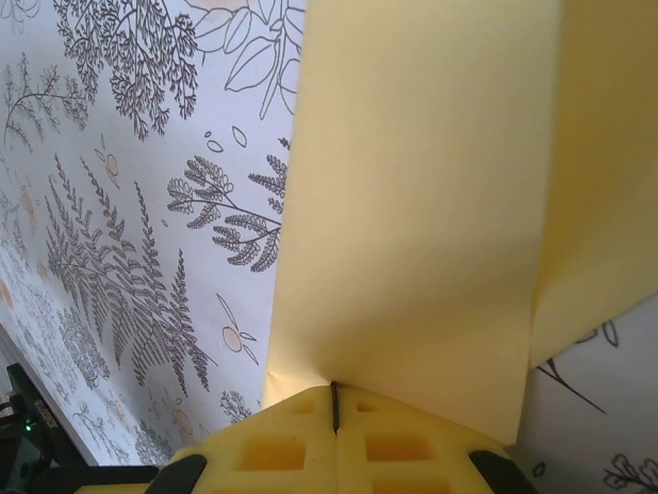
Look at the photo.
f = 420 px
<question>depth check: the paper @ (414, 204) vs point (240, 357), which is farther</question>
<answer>point (240, 357)</answer>
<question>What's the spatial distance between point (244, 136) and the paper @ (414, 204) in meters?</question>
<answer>about 0.04 meters</answer>
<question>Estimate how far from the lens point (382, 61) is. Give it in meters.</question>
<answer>about 0.06 meters</answer>
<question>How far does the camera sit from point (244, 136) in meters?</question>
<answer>about 0.09 meters</answer>
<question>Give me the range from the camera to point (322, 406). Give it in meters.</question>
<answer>about 0.08 meters</answer>
